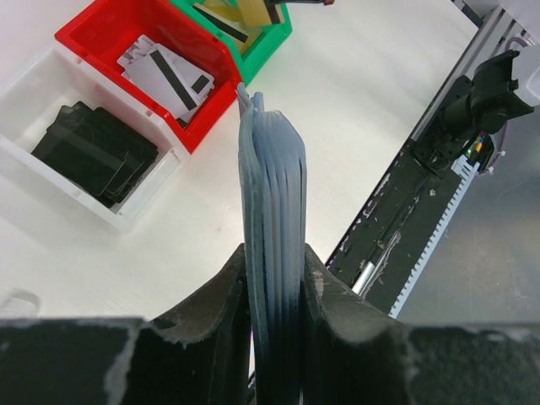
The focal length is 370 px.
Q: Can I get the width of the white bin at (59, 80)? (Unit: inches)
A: 5
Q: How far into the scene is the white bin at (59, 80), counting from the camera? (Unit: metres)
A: 0.41
